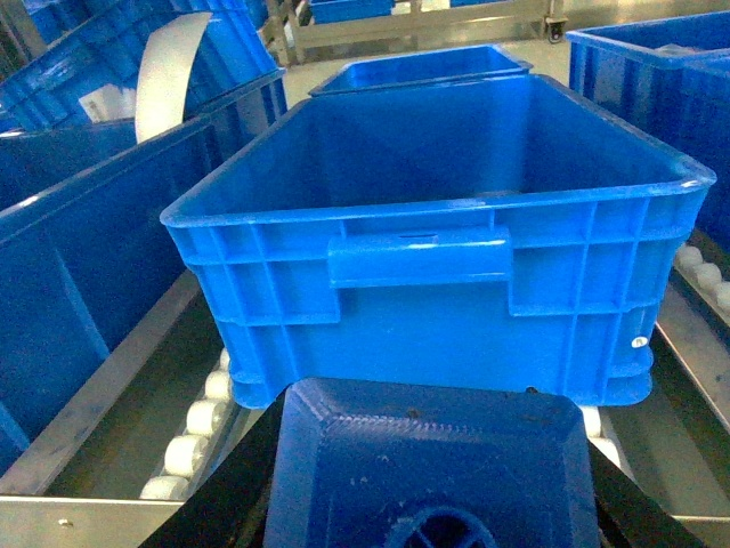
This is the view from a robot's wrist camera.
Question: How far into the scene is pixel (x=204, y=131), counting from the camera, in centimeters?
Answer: Looks like 63.2 centimeters.

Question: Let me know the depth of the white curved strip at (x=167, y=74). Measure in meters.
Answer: I'd estimate 0.586 meters.

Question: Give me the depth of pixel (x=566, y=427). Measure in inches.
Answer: Pixel (x=566, y=427) sits about 2.6 inches away.

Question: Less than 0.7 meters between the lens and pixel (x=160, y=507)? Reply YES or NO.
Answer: YES

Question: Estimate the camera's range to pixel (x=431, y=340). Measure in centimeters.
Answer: The camera is 30.4 centimeters from pixel (x=431, y=340).

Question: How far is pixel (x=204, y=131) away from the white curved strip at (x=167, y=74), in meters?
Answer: The distance is about 0.081 meters.

